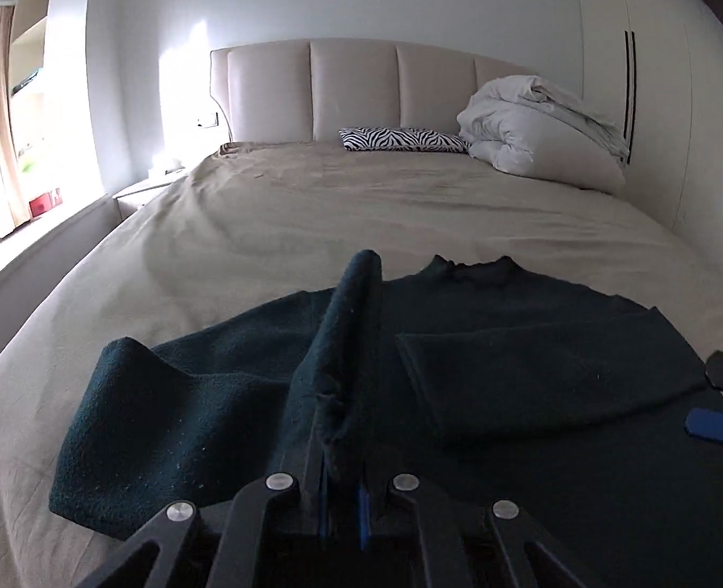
Locate the heaped white duvet and estimate the distance from the camera (meters).
column 541, row 124, 0.932 m
Which is closer: the headboard near column 366, row 92, the point at column 106, row 243?
The point at column 106, row 243
please estimate depth for the point at column 426, row 294
About 0.326 m
What is the depth value of the point at column 428, row 414?
About 0.194 m
Locate a zebra pillow with one point.
column 403, row 138
The point at column 593, row 278 and the nightstand near column 142, row 196: which of them is farther from the lens?
The nightstand near column 142, row 196
